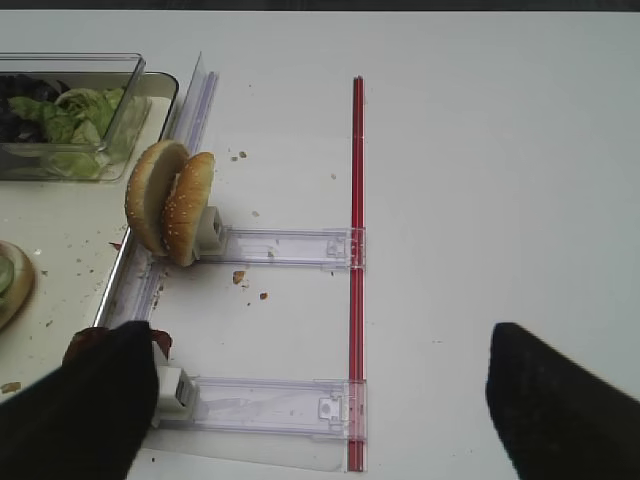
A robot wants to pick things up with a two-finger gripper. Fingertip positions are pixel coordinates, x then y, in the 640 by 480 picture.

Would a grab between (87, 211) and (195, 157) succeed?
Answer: No

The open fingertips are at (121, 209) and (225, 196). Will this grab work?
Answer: Yes

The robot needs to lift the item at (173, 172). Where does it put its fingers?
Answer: [[122, 185], [235, 206]]

